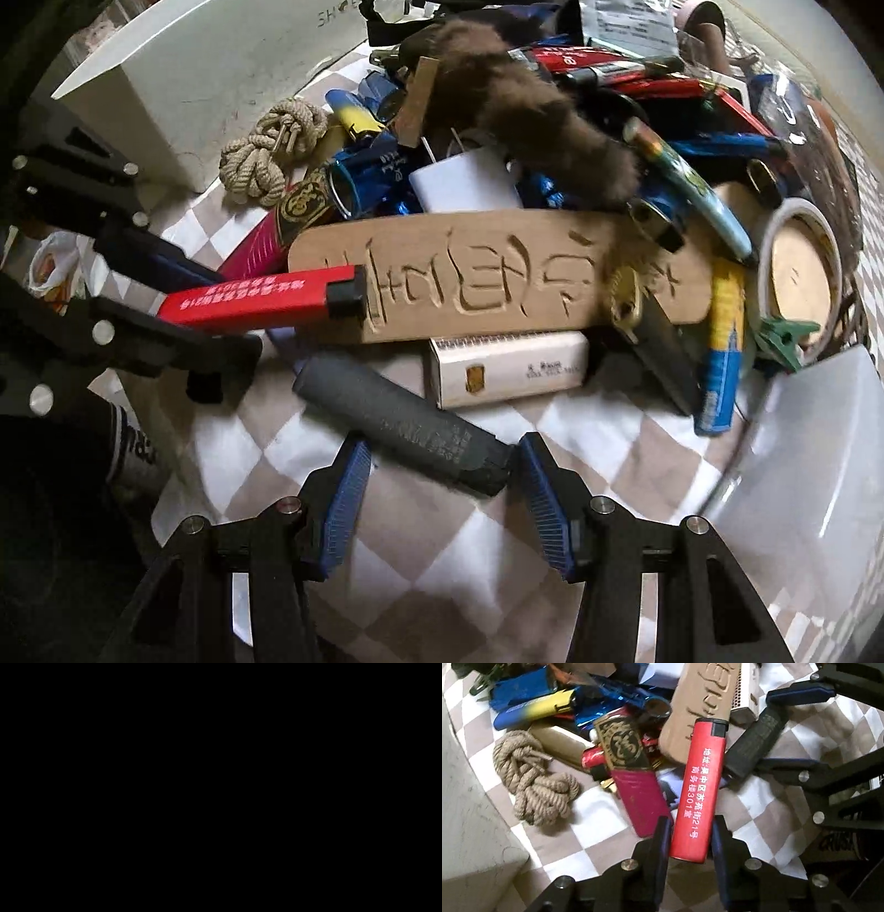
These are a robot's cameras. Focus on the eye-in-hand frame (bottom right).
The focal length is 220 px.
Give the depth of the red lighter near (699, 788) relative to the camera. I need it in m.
0.102 m.
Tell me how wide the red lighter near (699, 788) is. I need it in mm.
17 mm.
